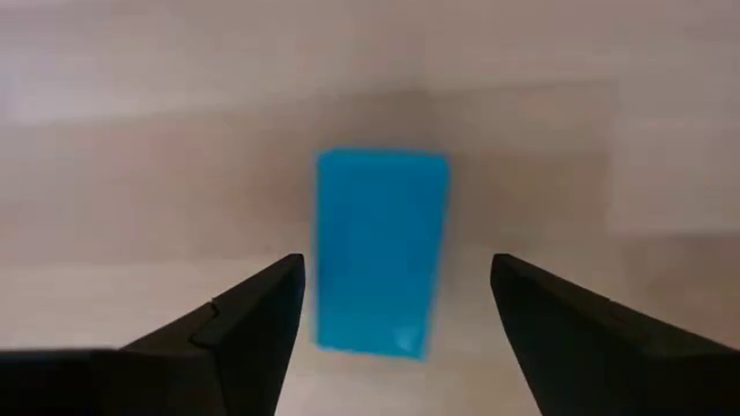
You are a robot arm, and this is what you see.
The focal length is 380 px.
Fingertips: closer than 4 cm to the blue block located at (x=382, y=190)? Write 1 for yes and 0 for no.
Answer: 1
